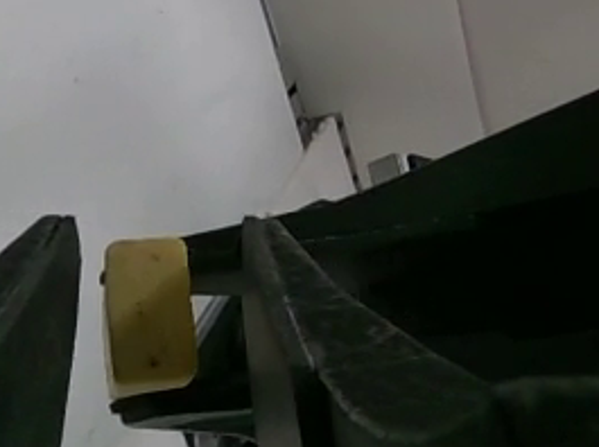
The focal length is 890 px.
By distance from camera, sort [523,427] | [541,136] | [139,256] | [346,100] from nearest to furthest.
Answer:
[523,427]
[139,256]
[541,136]
[346,100]

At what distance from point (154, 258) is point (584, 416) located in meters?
0.115

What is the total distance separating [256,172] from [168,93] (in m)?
0.137

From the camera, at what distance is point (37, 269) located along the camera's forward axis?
4.35 inches

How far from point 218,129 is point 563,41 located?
1.078 ft

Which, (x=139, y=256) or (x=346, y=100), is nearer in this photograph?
(x=139, y=256)

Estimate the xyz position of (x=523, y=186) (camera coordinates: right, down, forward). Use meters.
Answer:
(0.040, -0.007, 0.165)

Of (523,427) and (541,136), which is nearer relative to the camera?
(523,427)

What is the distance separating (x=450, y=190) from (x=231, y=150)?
49.6 centimetres

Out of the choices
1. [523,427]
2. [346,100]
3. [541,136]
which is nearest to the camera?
[523,427]

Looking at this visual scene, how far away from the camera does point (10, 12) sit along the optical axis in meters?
0.424

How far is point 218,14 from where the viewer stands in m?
0.652

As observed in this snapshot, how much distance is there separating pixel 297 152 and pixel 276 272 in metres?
0.667

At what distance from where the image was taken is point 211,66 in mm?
632

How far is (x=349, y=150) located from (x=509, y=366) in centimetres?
72.6

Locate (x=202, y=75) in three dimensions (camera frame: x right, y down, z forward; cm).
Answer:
(-6.9, -10.5, 61.9)

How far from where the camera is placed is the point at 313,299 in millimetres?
104

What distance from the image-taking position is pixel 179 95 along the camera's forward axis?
1.914 ft

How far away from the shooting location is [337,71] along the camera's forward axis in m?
0.837

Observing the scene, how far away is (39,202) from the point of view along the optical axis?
0.436 m

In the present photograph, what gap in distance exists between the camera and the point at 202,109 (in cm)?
61.4

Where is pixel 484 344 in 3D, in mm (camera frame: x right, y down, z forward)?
(32, 20, 161)
